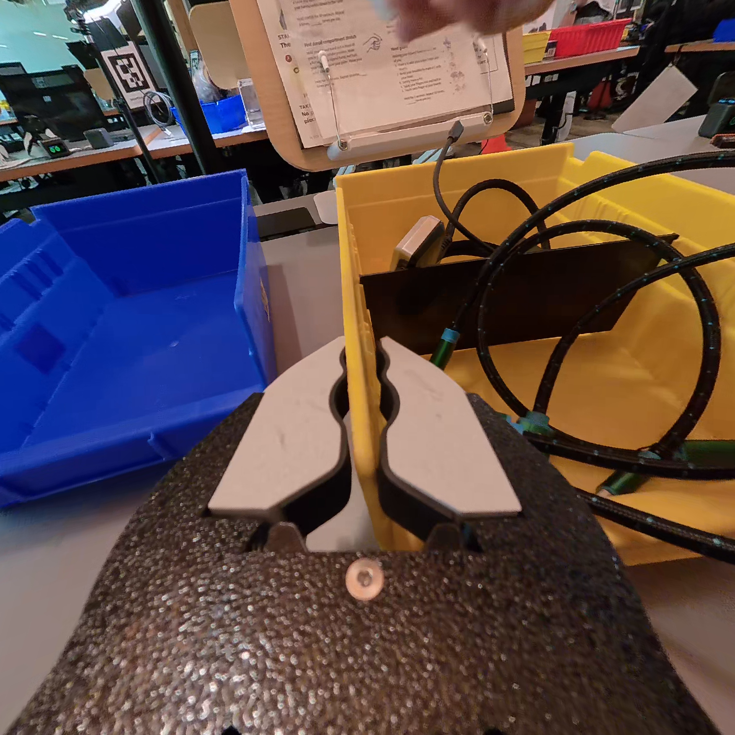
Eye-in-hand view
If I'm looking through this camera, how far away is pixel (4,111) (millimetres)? 1911
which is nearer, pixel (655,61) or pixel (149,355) pixel (149,355)
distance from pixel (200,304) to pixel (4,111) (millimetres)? 3009
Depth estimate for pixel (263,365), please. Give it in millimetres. 168
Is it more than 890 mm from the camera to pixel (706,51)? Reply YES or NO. YES.
